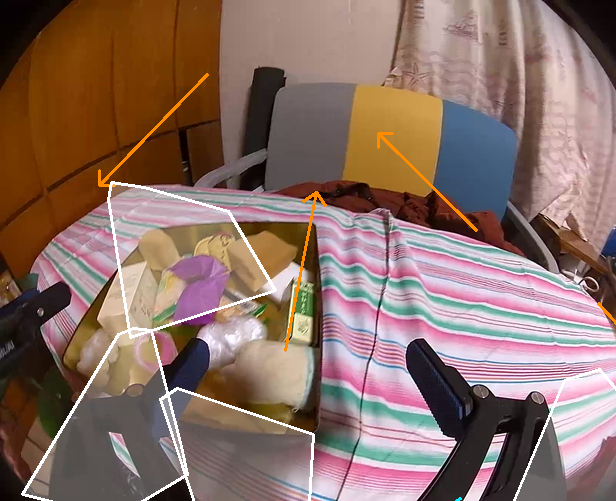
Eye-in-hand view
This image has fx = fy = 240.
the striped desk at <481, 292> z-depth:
31.1 centimetres
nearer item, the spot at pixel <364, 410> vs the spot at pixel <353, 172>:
The spot at pixel <364, 410>
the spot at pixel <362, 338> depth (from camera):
24.3 centimetres
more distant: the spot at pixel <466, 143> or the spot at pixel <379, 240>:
The spot at pixel <466, 143>
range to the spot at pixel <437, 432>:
15.8 centimetres
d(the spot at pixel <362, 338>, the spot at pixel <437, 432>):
13.2 centimetres
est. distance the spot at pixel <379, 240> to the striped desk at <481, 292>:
20.2 centimetres
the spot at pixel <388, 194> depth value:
84.2 centimetres
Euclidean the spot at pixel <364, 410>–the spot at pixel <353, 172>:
91.4 centimetres
